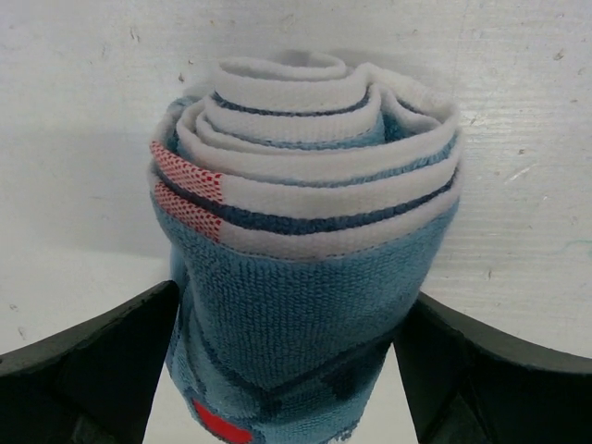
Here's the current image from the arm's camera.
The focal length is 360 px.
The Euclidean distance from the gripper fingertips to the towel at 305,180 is 7.4 cm.
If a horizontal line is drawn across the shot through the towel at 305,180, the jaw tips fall below it.
